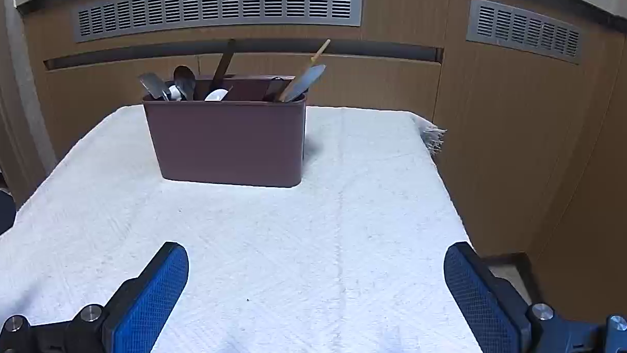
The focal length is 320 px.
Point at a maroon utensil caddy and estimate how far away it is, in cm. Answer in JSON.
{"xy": [241, 139], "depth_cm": 33.4}
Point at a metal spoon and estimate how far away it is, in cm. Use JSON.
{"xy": [183, 76], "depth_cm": 36.9}
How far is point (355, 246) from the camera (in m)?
0.289
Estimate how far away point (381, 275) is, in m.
0.259
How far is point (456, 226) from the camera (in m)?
0.311
